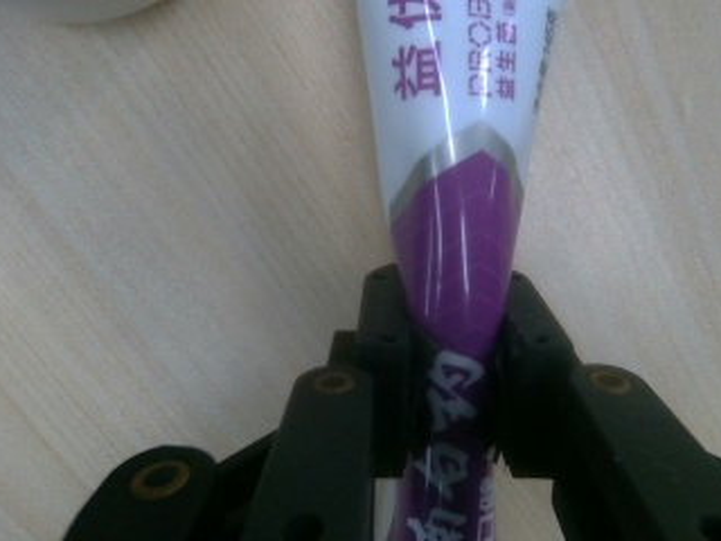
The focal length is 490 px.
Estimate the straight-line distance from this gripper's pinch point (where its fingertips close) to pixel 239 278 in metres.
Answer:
0.04

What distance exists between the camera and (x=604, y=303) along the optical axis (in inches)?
4.28

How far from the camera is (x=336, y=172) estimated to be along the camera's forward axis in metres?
0.10

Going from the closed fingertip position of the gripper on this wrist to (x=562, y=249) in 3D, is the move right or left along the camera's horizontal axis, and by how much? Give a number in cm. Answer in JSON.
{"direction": "right", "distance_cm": 2.8}

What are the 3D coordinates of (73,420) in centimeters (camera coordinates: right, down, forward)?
(-6.9, 3.6, 12.2)

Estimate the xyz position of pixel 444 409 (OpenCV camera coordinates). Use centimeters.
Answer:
(1.3, 2.1, 7.4)

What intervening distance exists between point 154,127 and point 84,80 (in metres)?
0.02

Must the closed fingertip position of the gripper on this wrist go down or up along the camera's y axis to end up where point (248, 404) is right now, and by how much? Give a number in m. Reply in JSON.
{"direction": "down", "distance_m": 0.026}

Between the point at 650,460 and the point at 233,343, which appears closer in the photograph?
the point at 650,460

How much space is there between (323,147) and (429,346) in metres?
0.05

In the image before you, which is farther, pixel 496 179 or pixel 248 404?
pixel 248 404

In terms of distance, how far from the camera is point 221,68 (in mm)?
101

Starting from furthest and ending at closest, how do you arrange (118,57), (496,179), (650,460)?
(118,57) > (496,179) > (650,460)

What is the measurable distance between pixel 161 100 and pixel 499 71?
70 mm

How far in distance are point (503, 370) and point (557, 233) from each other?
0.148 feet

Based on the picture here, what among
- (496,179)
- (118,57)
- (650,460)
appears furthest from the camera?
(118,57)

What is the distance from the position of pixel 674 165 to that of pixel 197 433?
0.414ft

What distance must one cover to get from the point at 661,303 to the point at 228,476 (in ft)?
0.33

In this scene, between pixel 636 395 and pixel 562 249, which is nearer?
pixel 636 395

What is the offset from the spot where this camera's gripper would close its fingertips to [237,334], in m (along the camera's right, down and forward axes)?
(-0.045, 0.008, 0.004)

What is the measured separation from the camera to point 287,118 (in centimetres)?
10.3

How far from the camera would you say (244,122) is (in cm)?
10.4

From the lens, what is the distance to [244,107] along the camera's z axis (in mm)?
103

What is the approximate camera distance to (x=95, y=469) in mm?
125

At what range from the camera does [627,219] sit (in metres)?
0.10

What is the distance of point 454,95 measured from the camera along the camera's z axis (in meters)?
0.07

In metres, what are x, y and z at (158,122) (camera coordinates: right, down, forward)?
(-0.042, -0.031, 0.105)
